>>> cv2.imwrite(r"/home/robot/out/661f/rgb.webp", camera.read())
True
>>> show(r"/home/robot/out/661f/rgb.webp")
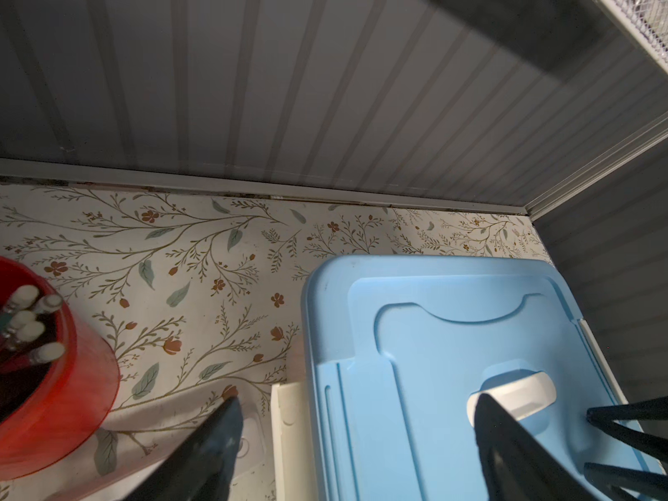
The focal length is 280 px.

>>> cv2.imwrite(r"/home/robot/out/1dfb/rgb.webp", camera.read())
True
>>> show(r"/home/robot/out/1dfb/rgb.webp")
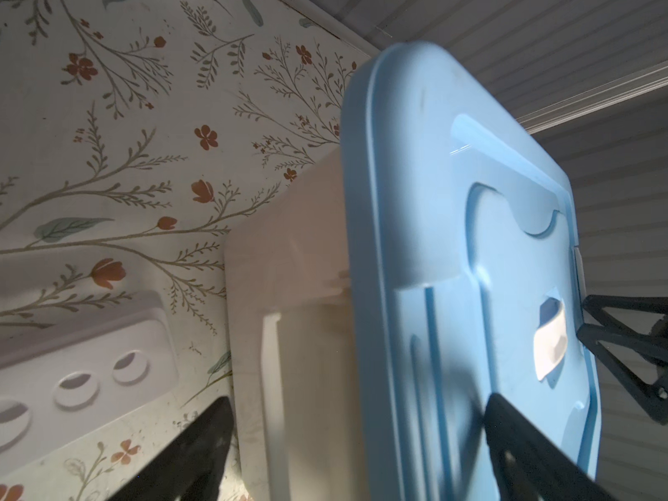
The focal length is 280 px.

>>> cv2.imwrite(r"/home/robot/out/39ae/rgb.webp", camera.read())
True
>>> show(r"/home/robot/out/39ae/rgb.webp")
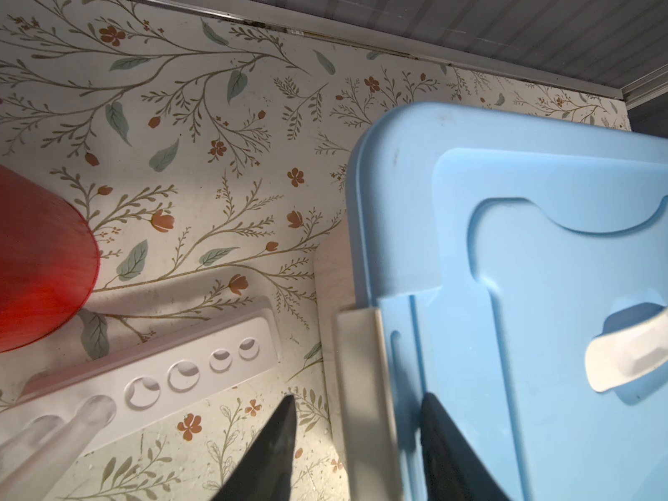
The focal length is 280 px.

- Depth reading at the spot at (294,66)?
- roughly 29.4 cm
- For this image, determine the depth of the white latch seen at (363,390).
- roughly 9.3 cm
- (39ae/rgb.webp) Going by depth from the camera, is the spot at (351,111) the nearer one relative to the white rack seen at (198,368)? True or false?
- false
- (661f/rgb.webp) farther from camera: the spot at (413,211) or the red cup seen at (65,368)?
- the spot at (413,211)
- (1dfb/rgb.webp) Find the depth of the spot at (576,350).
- roughly 22.7 cm
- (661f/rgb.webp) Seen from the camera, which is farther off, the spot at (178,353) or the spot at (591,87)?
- the spot at (591,87)
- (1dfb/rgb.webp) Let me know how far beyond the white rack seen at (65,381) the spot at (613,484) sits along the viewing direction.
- roughly 48.9 cm
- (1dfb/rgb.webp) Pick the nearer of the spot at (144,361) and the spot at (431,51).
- the spot at (431,51)
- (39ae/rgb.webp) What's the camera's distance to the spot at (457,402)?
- roughly 9.9 cm
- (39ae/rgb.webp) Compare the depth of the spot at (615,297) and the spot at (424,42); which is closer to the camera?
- the spot at (615,297)
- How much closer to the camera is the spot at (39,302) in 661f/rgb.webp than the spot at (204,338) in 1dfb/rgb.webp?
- 5.7 cm
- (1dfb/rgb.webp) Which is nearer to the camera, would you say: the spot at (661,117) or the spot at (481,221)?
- the spot at (481,221)
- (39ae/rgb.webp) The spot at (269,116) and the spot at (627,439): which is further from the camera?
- the spot at (269,116)
